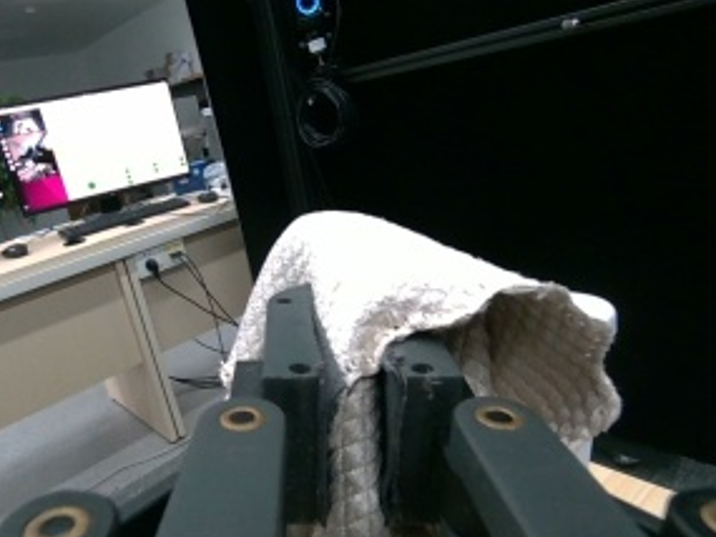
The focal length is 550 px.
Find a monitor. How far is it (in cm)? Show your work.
Location: (91, 144)
Endpoints: (5, 163), (176, 121)
Span in the image = sqrt((176 - 5)^2 + (163 - 121)^2) = 176 px
Actual span: about 59.6 cm
Distance = focal length * actual span / span in the image = 550 * 59.6 / 176 = 186.2 cm
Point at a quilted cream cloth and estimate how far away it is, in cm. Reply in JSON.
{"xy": [523, 334], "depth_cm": 12.3}
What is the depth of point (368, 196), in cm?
147.8
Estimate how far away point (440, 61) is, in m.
1.177
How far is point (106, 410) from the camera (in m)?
2.250
